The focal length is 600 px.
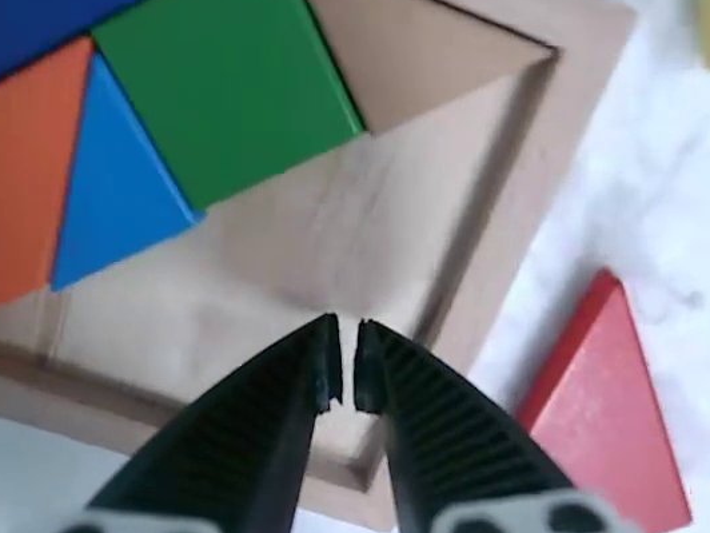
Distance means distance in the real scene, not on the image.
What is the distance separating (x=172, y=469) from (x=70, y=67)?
7.5 centimetres

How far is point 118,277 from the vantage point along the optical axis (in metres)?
0.135

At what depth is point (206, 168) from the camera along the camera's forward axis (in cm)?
11.8

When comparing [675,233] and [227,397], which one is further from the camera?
[675,233]

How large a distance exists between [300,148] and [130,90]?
0.109 ft

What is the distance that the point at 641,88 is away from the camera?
114 mm

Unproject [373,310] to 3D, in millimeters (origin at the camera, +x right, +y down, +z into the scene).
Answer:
(4, 10, 133)

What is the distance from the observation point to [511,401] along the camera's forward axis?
14.0 centimetres

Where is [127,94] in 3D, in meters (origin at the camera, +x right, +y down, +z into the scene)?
(-0.043, -0.033, 0.116)

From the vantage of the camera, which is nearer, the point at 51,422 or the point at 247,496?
the point at 247,496

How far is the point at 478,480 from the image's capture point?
86 mm

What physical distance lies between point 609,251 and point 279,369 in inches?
2.87

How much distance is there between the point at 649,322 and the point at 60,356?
0.133 meters

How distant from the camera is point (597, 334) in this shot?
0.126 m

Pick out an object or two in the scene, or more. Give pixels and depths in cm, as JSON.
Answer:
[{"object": "small light blue triangle", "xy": [116, 179], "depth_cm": 12.1}, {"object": "pale wood-coloured triangle", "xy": [410, 52], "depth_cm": 11.2}, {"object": "green square", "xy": [223, 72], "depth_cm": 11.1}, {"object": "red triangle", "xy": [603, 406], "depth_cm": 13.2}]

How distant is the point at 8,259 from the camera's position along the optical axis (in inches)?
5.03

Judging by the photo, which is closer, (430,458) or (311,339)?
(430,458)

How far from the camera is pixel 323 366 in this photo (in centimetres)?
11.4
